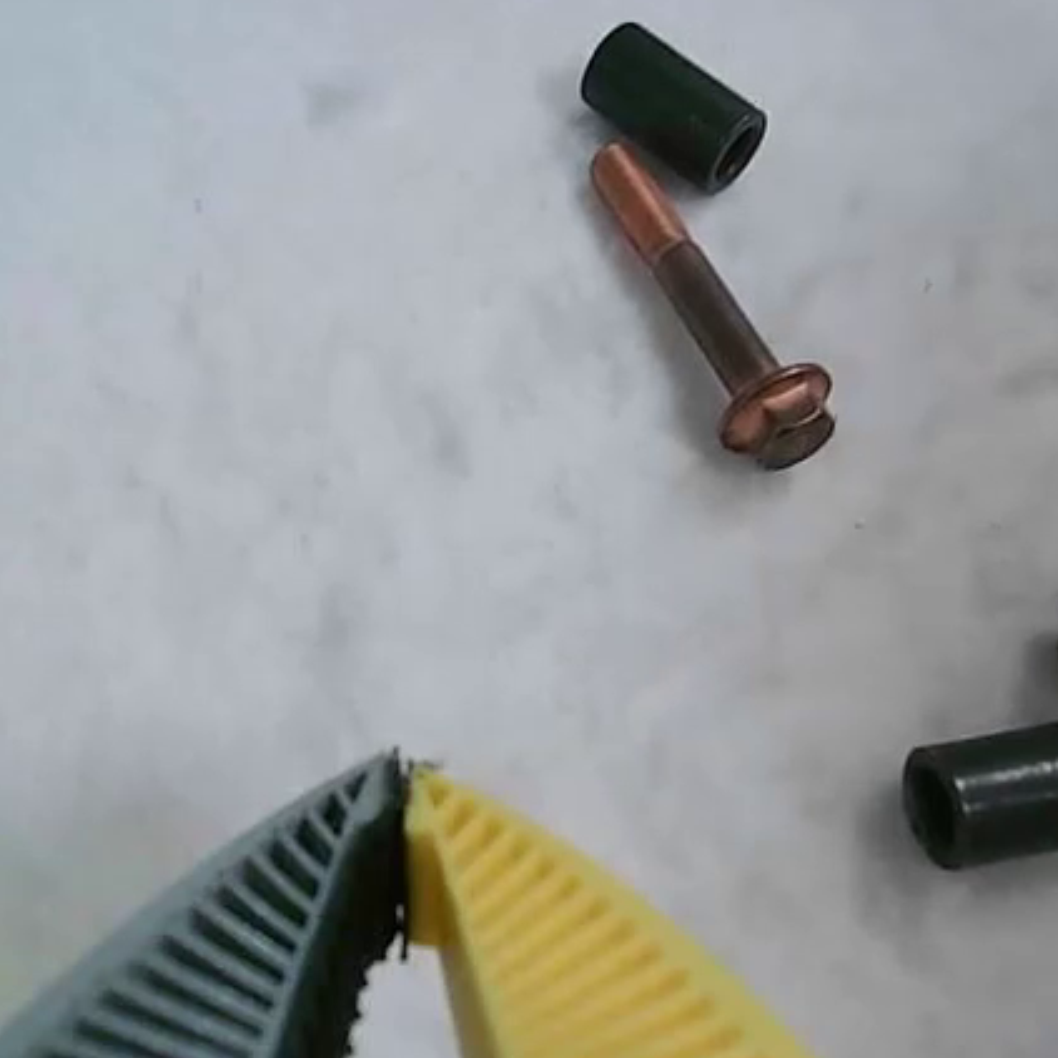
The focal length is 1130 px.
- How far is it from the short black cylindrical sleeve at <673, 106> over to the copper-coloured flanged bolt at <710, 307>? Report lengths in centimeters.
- It's about 5.0 centimeters.
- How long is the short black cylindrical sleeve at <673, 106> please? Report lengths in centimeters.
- around 4.1 centimeters
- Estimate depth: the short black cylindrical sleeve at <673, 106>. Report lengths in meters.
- It's roughly 0.236 meters from the lens.
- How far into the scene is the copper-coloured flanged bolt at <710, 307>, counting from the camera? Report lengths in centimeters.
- It's roughly 21.6 centimeters from the lens.
